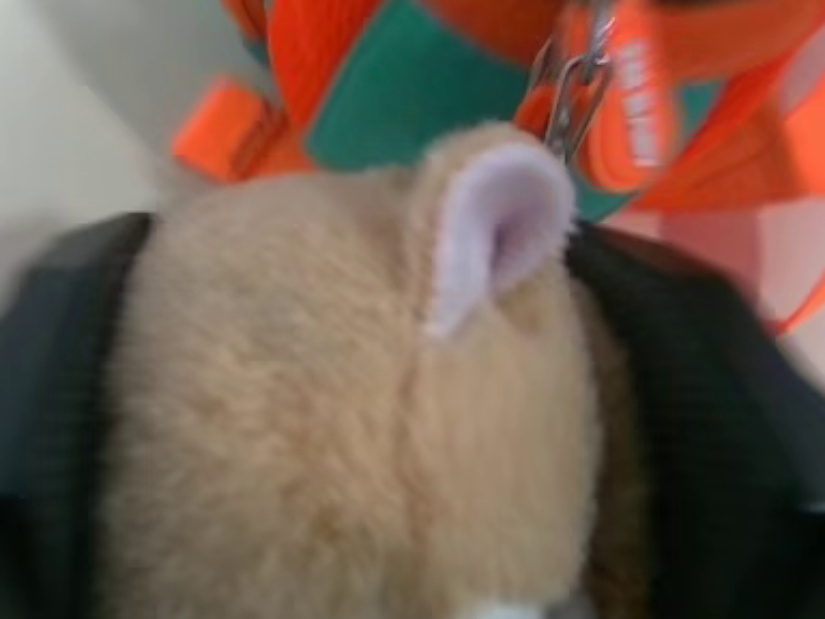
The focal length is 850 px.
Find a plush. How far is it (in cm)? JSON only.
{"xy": [372, 499], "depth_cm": 6.3}
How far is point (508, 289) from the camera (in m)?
0.072
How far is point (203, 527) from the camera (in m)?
0.064
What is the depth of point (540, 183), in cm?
7.1
